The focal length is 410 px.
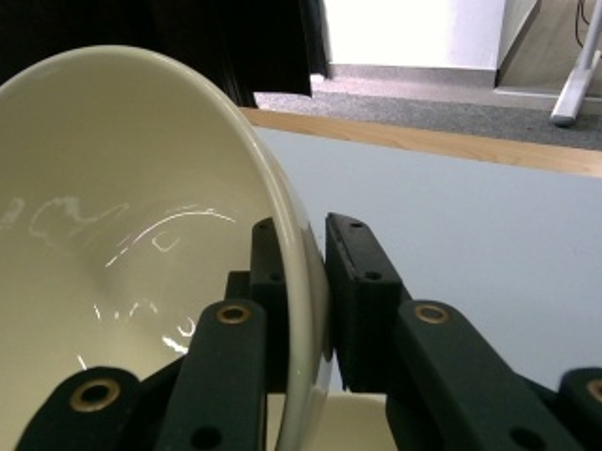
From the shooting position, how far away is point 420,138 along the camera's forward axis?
482 mm

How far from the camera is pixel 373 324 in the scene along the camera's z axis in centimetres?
7.6

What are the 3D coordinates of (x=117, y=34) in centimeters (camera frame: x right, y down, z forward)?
(-61.9, -64.5, 132.9)

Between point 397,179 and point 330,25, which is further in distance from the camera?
point 330,25

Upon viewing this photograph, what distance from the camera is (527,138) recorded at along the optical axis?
1476 mm

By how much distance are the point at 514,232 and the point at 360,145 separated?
0.19m

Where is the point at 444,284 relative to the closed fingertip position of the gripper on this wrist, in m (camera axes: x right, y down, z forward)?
(0.106, 0.036, 0.201)

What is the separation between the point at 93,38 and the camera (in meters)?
1.26

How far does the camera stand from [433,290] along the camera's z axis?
311mm

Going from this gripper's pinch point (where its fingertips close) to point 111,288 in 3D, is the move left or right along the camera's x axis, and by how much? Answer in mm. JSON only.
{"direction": "left", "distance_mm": 81}

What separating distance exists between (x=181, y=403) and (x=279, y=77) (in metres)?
1.68

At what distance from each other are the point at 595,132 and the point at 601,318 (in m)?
1.46

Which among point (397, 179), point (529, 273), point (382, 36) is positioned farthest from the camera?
point (382, 36)

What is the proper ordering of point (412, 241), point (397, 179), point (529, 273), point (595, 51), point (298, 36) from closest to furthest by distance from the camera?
point (529, 273)
point (412, 241)
point (397, 179)
point (298, 36)
point (595, 51)

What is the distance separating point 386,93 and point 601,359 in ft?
5.80

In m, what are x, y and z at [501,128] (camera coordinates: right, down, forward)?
(0.729, -0.355, 1.545)

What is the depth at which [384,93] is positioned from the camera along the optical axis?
187.9 cm

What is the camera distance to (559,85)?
5.375 feet

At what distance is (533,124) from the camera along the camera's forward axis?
1527 millimetres

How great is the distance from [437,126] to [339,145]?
4.200 feet

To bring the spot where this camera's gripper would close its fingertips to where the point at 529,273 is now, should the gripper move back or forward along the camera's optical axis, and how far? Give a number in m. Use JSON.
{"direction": "forward", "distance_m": 0.195}

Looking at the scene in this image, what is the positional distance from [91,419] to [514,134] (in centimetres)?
168.7

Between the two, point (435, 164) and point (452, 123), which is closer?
point (435, 164)

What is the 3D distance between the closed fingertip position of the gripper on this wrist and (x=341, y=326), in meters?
0.03

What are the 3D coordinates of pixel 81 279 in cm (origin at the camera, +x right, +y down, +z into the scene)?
(-9.2, 2.2, 16.4)

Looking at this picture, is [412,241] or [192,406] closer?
[192,406]

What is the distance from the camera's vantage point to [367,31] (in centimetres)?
184.8
